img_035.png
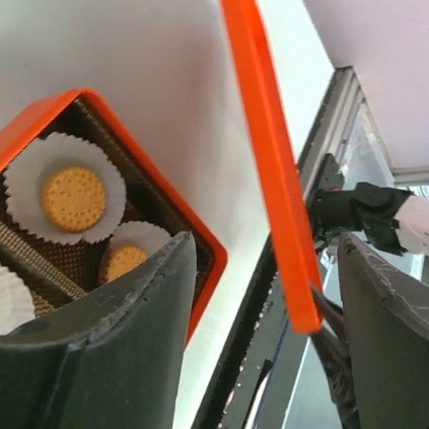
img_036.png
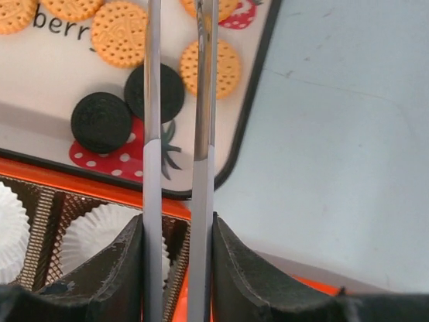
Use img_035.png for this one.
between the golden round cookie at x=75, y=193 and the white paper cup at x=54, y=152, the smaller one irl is the golden round cookie.
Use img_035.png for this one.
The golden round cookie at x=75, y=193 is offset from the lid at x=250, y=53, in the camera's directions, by 133 millimeters left, 93 millimeters down and 35 millimeters forward.
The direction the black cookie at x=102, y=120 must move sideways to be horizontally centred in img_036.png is right.
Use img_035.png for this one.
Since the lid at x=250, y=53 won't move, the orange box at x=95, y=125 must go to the right in the image to meet it.
